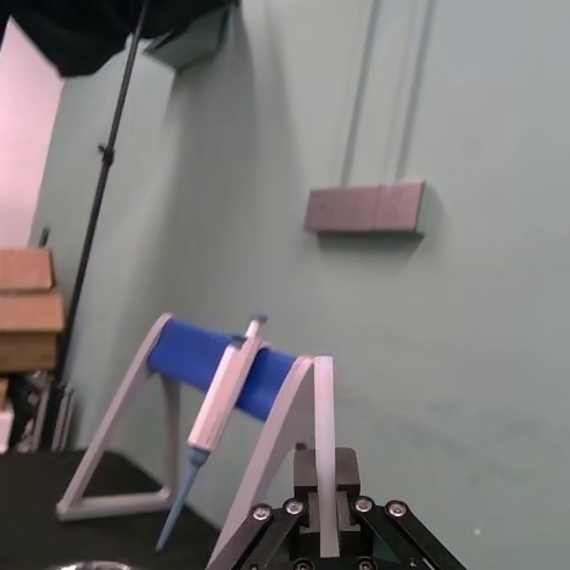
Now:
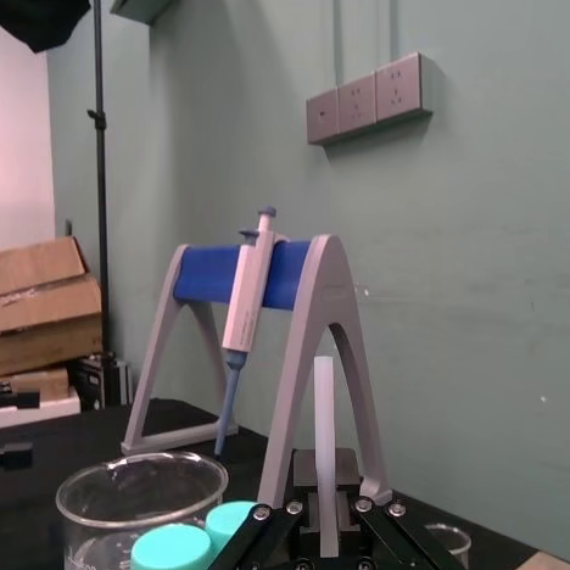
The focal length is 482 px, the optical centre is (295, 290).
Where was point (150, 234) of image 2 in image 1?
[128, 266]
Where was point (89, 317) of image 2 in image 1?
[45, 333]
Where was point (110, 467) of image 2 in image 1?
out of view
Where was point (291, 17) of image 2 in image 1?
[312, 109]
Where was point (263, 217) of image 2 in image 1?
[254, 322]
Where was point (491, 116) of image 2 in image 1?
[476, 254]
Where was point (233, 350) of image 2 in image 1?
[198, 447]
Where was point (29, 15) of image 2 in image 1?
[65, 44]
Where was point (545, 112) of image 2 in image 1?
[524, 266]
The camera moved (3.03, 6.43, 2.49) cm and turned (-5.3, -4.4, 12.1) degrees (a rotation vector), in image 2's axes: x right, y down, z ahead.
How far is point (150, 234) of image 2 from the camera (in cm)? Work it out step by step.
Same point in image 1: (128, 266)
Lens distortion: small
Without the rotation = (128, 266) rotated by (5.3, 4.4, -12.1) degrees = (162, 254)
Disparity in y = 254 - 234 = 20 px
Pixels from centre = 254 - 290 = -36 px
Depth = (focal length * move down - pixels from centre * move ahead) / disparity = (482 * 6.43 - (-36) * 2.49) / 20 = (3099.26 - (-89.64)) / 20 = 3188.9 / 20 = 159.4 cm
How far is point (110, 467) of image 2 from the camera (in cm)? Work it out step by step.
Same point in image 1: out of view, so can't triangulate
Depth by eye ≈ 30.8 cm
